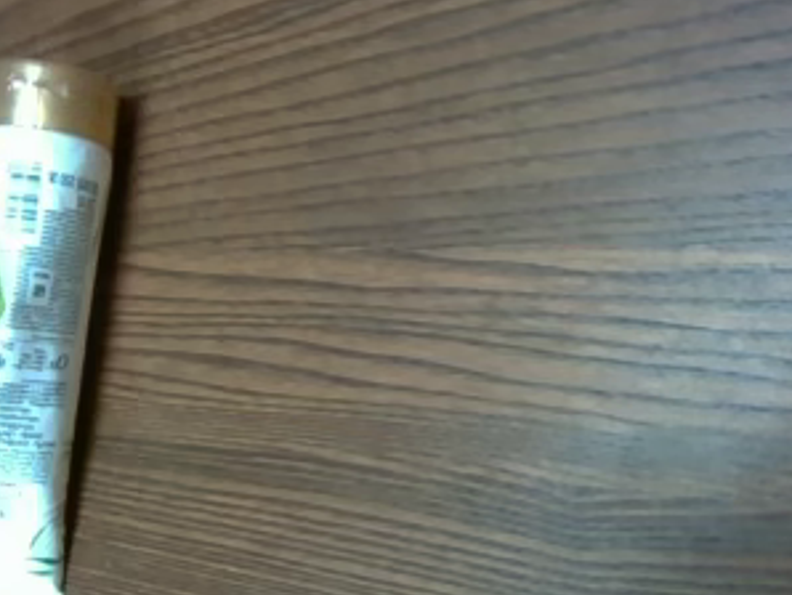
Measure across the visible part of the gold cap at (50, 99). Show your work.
Physical size ~ 2.4 cm
Edges: (46, 128), (57, 65)
Size in pixels = sqrt((57 - 46)**2 + (128 - 65)**2) = 64 px
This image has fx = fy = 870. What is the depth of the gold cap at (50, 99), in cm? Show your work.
Depth = focal length * physical size / size in pixels = 870 * 2.4 / 64 = 32.6 cm
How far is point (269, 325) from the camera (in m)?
0.315
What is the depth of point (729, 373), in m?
0.248
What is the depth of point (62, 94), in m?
0.311
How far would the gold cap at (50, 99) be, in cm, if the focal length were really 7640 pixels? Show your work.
Depth = focal length * physical size / size in pixels = 7640 * 2.4 / 64 = 286.5 cm
